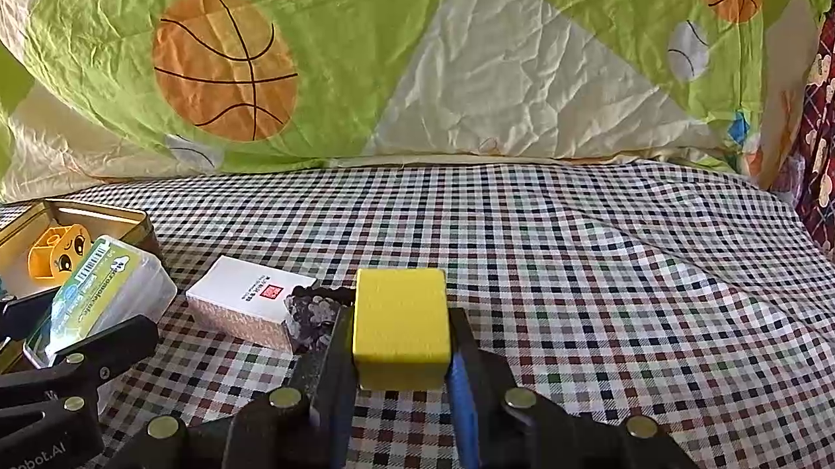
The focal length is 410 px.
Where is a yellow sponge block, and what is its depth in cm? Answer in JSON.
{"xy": [402, 345], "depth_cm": 9.9}
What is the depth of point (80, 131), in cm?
39.4
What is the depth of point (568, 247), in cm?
28.6
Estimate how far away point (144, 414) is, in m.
0.17
